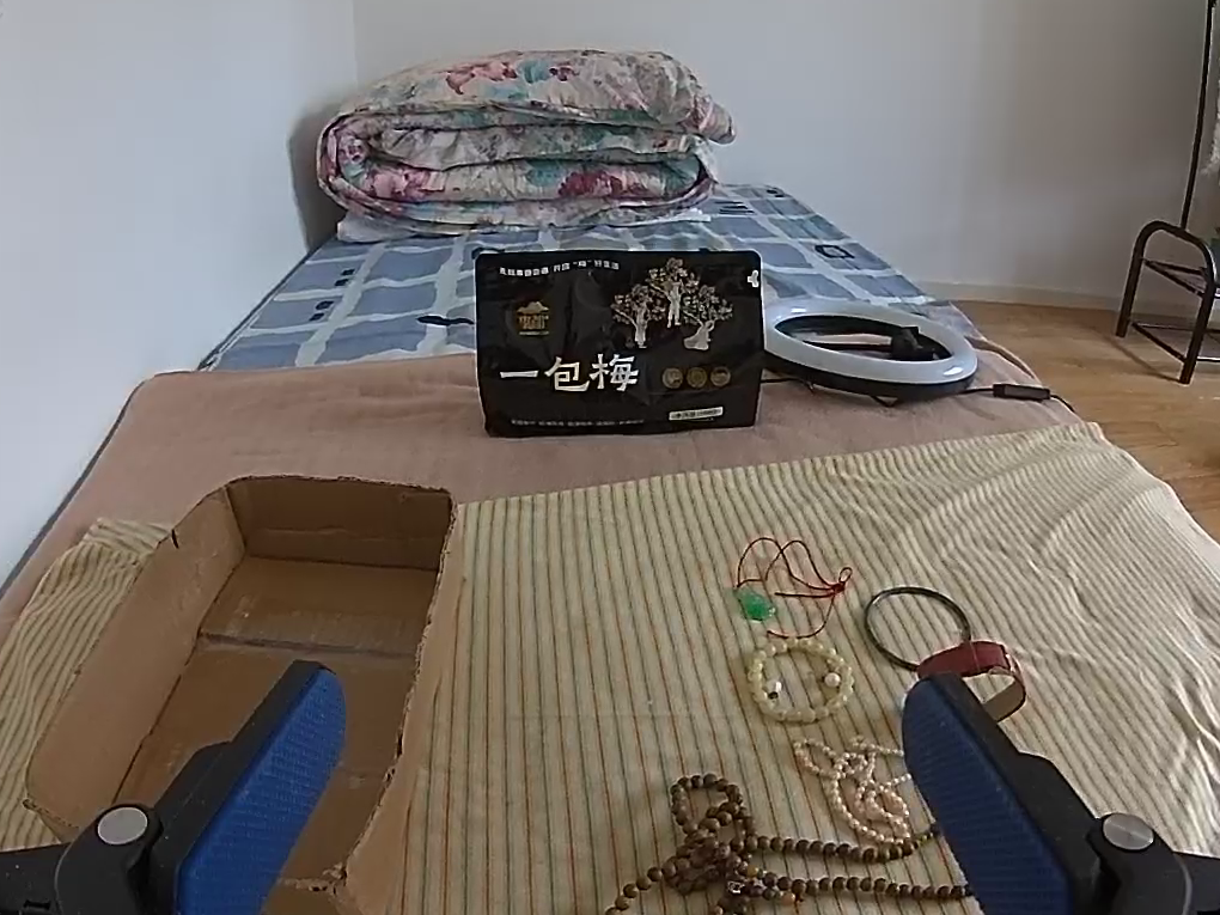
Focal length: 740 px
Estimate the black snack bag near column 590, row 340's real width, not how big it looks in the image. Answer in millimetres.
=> 149 mm
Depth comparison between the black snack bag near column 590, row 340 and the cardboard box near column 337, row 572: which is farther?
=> the black snack bag
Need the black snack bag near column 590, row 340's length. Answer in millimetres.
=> 234 mm
